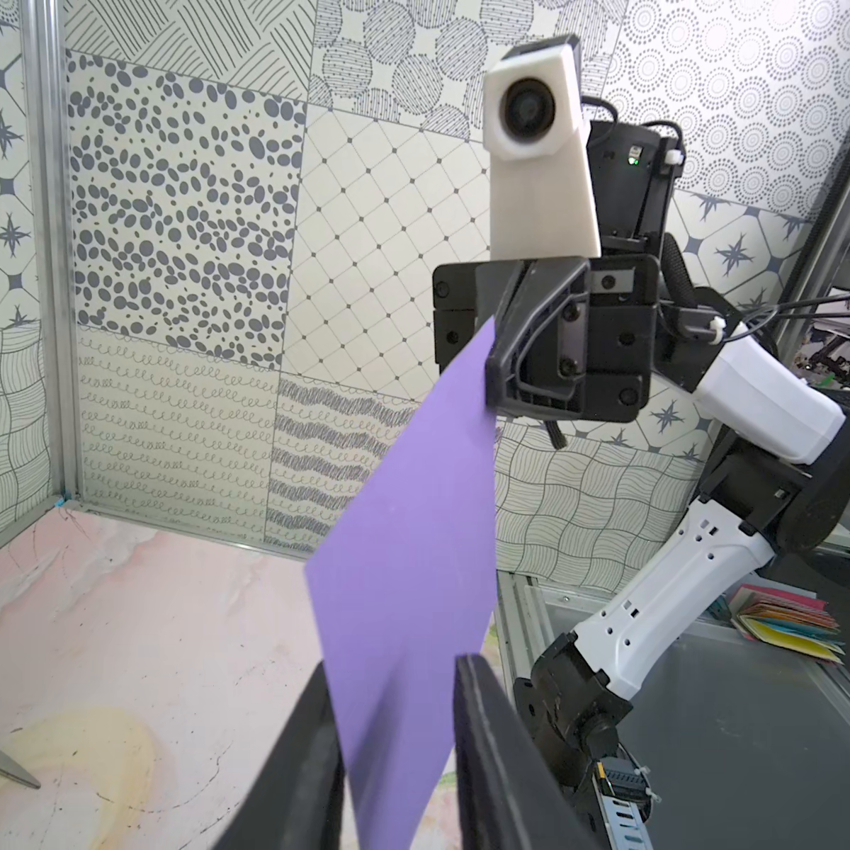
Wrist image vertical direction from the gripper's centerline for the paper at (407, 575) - up
